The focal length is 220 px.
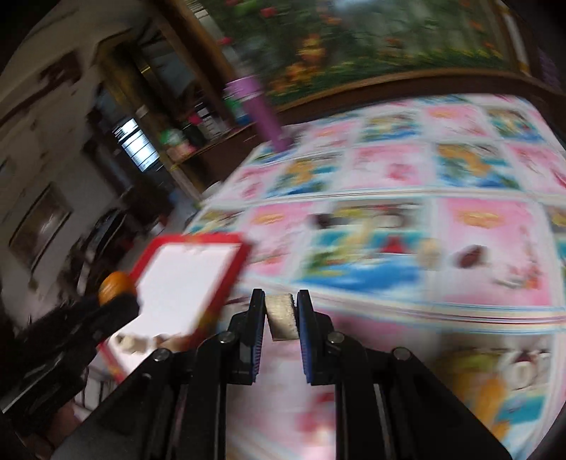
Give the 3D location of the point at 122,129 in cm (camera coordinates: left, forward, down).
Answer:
(385.4, 378.1, -269.0)

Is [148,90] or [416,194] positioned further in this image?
[148,90]

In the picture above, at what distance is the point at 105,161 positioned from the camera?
10.492 feet

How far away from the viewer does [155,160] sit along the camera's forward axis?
4.527 metres

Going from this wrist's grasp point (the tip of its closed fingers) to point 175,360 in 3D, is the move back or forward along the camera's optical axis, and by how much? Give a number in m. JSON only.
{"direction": "back", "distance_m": 0.064}

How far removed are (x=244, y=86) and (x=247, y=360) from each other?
20.80 inches

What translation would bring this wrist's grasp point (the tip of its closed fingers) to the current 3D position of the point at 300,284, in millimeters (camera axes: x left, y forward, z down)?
(-20, 89, 10)

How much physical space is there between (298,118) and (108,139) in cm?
328.4

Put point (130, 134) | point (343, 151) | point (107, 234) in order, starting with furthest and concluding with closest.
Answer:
point (130, 134)
point (107, 234)
point (343, 151)

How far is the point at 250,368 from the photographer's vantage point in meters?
0.067

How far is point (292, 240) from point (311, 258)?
45 millimetres

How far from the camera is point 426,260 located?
150mm

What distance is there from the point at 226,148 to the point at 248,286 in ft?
4.777

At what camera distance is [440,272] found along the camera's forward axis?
14.8cm

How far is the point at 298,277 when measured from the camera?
0.225 metres

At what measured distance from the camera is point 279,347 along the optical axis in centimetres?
17.8

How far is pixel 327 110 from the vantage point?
1.106 metres

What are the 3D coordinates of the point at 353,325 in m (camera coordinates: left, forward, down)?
(-0.060, 0.162, 0.070)

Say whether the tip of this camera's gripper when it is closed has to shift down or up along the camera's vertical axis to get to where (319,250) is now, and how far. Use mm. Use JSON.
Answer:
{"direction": "up", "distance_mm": 24}

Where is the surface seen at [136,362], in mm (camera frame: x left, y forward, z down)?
(212, 229, 181)

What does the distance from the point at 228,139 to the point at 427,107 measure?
4.357 ft

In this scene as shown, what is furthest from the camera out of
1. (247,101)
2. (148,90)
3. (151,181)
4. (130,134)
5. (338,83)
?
(130,134)

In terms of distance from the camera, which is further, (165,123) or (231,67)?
(165,123)

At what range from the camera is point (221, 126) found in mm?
1603

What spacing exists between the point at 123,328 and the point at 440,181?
54.7 cm

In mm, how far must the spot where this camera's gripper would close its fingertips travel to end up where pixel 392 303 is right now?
96

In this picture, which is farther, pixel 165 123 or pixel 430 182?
pixel 165 123
